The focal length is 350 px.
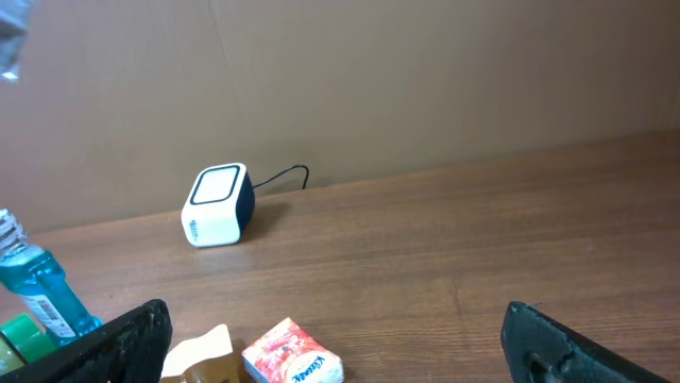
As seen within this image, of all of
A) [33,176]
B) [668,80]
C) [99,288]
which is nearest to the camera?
[99,288]

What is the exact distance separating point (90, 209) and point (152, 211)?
135mm

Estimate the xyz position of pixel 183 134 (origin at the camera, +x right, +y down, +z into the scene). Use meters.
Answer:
(-0.280, -0.102, 0.627)

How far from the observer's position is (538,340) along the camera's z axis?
0.257 feet

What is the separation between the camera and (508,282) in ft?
1.119

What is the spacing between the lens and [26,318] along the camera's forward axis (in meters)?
0.341

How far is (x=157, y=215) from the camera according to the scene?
26.84 inches

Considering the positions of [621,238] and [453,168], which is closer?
[621,238]

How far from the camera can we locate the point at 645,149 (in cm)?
52.0

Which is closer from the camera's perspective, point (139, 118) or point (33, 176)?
point (139, 118)

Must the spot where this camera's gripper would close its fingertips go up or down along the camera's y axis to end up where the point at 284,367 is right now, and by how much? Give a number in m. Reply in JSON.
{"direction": "down", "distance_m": 0.103}

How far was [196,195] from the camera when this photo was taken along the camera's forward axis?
1.763 ft

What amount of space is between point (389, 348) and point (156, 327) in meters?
0.255

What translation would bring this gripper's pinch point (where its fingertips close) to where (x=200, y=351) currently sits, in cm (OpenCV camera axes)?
(-12.5, 11.2, 21.8)

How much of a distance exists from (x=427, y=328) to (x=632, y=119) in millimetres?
534

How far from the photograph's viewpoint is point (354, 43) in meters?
0.542

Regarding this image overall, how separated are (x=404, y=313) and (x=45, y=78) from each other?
70.8cm

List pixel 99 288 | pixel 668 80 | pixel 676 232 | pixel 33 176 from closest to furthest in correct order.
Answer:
pixel 676 232, pixel 99 288, pixel 668 80, pixel 33 176

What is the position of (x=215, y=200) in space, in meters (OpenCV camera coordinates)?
(-0.182, 0.015, 0.517)

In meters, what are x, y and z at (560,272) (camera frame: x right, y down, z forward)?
(0.221, 0.081, 0.337)

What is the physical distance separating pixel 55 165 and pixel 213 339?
58.8cm

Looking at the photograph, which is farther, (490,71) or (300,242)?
(490,71)

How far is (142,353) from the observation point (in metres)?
0.082

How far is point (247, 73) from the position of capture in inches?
22.57

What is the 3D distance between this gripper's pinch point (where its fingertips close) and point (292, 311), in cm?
29.3

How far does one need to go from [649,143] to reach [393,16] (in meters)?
0.446

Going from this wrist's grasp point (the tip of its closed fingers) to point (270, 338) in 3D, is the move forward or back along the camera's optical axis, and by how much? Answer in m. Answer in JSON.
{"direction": "forward", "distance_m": 0.203}
